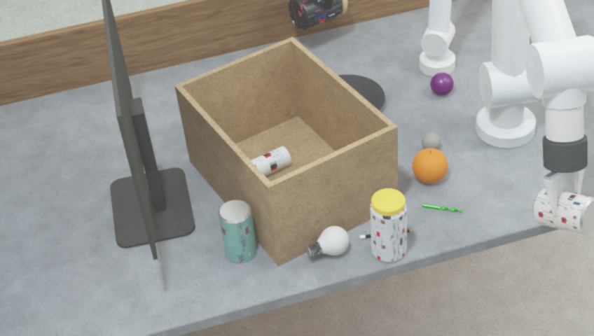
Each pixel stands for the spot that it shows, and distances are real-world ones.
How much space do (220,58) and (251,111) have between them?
13.81 inches

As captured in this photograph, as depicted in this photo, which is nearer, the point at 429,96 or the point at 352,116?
the point at 352,116

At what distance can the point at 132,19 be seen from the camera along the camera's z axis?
235.5 centimetres

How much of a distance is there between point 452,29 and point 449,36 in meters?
0.027

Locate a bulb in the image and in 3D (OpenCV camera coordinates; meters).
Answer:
(330, 242), at (0.067, 0.149, 1.896)

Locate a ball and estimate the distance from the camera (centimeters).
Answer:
(431, 141), 212.0 centimeters

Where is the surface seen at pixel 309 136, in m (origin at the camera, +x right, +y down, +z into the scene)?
(0.029, -0.075, 2.217)

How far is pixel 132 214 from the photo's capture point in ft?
6.740

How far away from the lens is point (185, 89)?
6.719 feet

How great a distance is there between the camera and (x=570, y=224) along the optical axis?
71.51 inches

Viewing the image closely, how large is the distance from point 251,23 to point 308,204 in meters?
0.761

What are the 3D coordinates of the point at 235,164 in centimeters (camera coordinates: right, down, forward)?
(-12.2, -0.8, 189.0)

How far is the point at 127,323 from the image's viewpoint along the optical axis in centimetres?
184.1

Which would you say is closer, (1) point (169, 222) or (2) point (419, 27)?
(1) point (169, 222)

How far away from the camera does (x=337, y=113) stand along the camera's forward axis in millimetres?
2076

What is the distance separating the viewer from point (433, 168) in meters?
2.023

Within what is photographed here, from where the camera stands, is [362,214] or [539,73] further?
[362,214]

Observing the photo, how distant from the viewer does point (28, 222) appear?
81.64 inches

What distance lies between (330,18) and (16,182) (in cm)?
86.6
